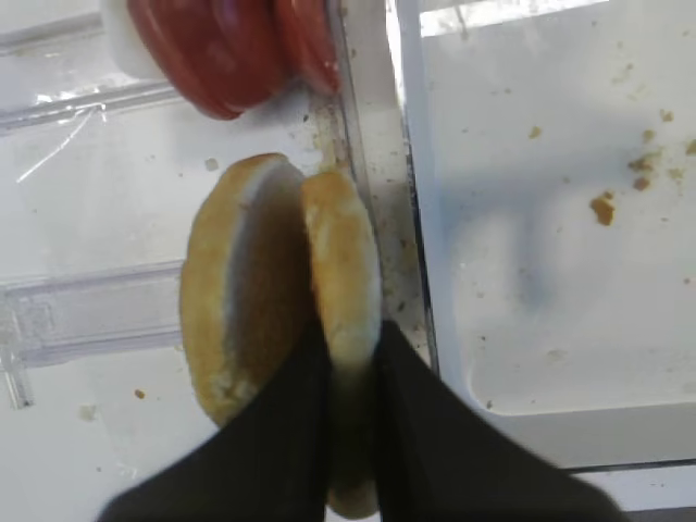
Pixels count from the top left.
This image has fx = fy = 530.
### If I'm looking through this camera, how far away is point (655,455)?
[A] 198 millimeters [B] 113 millimeters
[A]

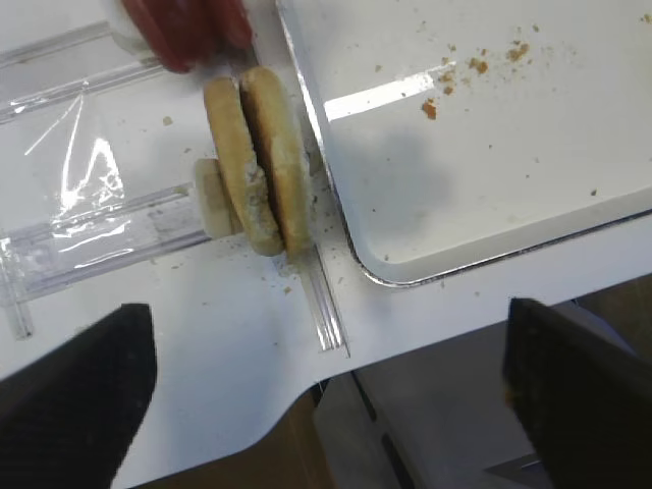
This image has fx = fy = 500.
### If I'm looking through this camera, how far away is point (444,343)?
[A] 553 millimeters [B] 307 millimeters
[B]

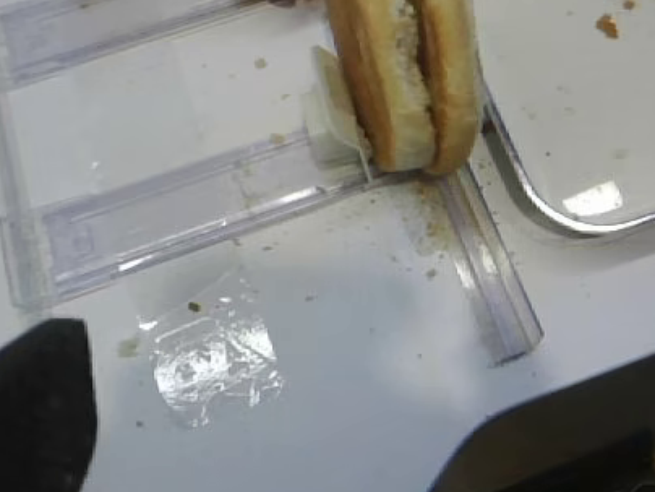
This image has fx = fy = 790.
### If I'm looking through this camera, how far away is point (396,330)?
[A] 487 millimeters [B] 770 millimeters [C] 1220 millimeters [D] 307 millimeters
[D]

